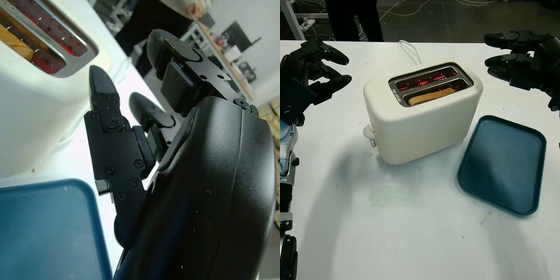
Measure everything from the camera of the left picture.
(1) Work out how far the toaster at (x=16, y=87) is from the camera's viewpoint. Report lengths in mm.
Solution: 120 millimeters
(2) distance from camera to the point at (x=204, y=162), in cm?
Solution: 5.5 centimeters
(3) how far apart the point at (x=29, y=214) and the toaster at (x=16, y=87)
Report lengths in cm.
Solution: 16.7 centimeters
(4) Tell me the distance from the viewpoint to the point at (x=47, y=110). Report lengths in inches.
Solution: 5.6 inches
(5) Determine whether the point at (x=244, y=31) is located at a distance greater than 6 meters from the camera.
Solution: no
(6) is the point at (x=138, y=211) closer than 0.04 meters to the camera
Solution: no
